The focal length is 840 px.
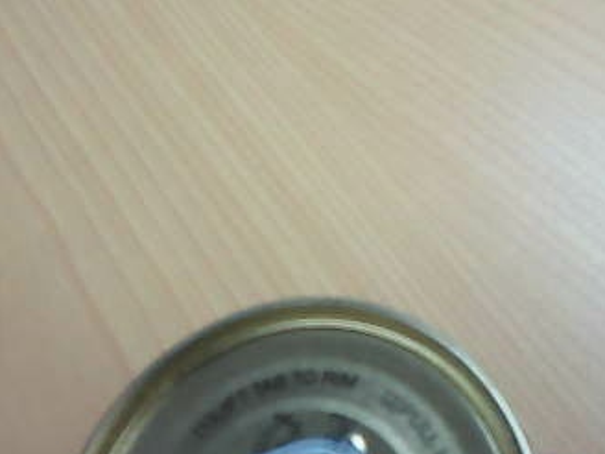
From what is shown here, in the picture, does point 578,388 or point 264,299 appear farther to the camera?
point 264,299

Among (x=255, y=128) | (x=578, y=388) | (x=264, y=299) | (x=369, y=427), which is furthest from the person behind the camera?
(x=255, y=128)

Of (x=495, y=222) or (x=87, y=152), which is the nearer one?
(x=495, y=222)

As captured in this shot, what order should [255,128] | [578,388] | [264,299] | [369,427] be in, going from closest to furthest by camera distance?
1. [369,427]
2. [578,388]
3. [264,299]
4. [255,128]

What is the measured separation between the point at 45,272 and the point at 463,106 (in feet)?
0.355

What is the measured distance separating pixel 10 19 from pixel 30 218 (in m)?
0.069

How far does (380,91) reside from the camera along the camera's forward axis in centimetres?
21.5

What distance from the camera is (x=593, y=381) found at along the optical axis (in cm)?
17.1

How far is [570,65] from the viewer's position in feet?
0.691

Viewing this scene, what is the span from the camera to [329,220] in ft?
0.652

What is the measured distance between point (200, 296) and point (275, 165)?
0.124ft

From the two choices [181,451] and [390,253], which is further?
[390,253]

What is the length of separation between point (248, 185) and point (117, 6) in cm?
7.5

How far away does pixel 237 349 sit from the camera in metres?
0.105

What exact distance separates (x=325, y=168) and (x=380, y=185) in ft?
0.048

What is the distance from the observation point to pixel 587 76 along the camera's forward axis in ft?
0.682

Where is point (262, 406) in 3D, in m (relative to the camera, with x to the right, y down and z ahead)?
(-0.005, 0.021, 0.102)

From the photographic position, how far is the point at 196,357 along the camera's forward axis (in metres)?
0.106

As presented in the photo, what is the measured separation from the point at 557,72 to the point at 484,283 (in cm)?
6.3

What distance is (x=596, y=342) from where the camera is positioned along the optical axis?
17.5 centimetres

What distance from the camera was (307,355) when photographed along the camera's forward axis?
0.104 metres

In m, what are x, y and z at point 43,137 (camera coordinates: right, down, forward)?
(-0.066, -0.023, 0.224)

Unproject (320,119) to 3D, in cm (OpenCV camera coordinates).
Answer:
(0.4, -2.8, 21.4)
